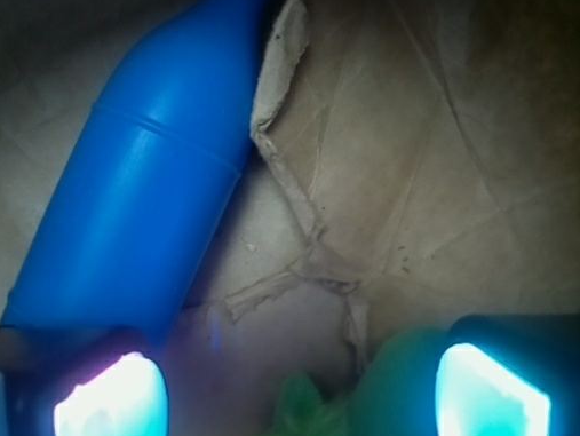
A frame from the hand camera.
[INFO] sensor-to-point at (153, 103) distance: 0.07 m.
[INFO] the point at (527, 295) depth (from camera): 0.10 m.
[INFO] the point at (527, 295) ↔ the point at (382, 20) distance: 0.08 m.
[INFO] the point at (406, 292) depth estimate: 0.10 m.
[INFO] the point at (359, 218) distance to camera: 0.10 m.
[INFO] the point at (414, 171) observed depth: 0.10 m.
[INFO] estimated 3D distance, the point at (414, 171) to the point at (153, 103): 0.07 m.
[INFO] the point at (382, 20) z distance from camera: 0.09 m.
